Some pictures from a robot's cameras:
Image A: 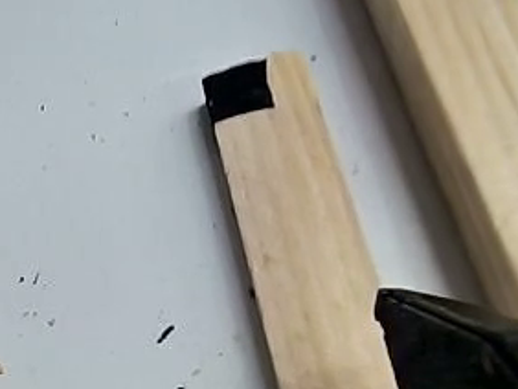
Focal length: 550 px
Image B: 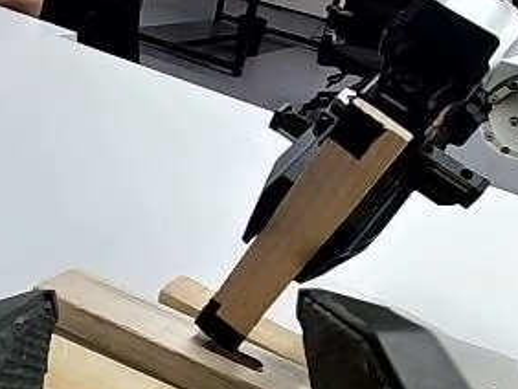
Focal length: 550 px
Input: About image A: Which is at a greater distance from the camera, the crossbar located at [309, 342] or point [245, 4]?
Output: Between point [245, 4] and the crossbar located at [309, 342], the one that lies farther from the camera is point [245, 4].
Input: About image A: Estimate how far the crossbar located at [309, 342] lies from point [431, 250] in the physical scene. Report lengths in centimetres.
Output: Going straight from point [431, 250] to the crossbar located at [309, 342] covers 3.4 cm.
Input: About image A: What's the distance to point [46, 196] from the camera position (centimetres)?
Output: The camera's distance to point [46, 196] comes out to 14.6 cm.
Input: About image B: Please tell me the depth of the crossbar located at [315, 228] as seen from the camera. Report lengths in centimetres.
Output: From the lens, the crossbar located at [315, 228] is about 25.2 cm away.
